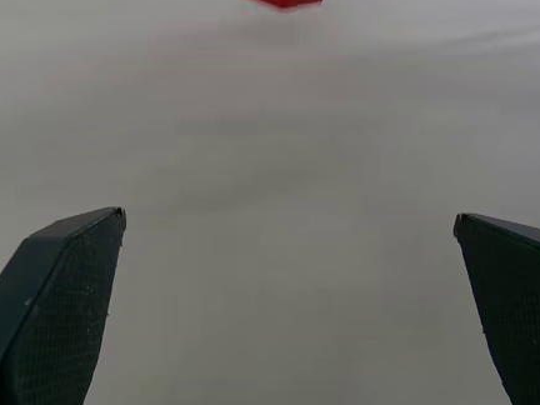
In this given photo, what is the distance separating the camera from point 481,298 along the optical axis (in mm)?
94

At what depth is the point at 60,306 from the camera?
0.224ft

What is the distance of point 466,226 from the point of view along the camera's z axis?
0.330ft

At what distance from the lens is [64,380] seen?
0.070 m

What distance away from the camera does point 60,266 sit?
69 millimetres

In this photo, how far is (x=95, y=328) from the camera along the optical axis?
84 mm

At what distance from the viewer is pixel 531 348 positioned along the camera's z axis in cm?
7.7

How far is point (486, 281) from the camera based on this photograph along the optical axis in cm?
9.1

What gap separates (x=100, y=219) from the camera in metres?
0.089
